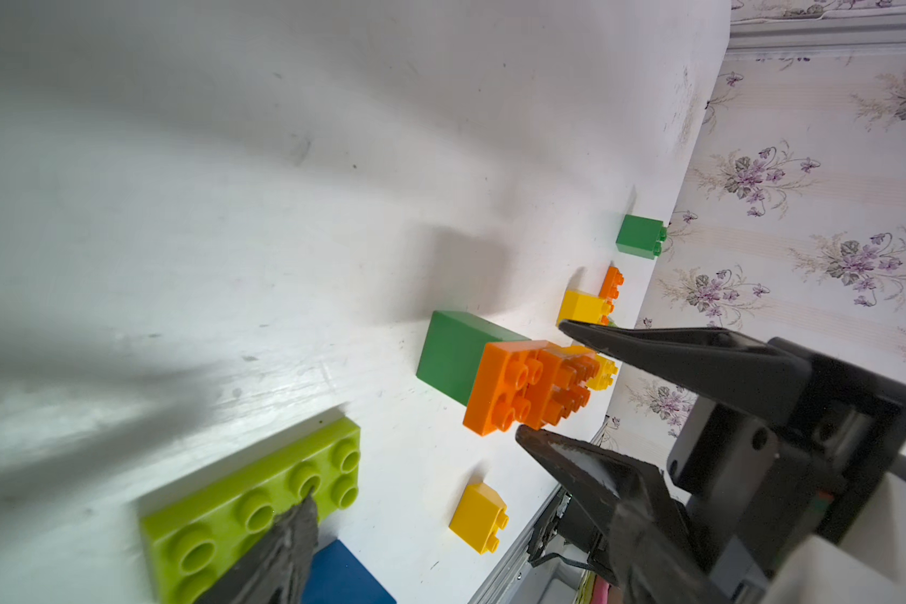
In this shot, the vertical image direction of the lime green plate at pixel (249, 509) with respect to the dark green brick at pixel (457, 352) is down.
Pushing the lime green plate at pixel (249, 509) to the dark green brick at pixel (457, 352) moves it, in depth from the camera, farther
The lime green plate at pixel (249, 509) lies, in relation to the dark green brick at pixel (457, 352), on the left side of it in the image.
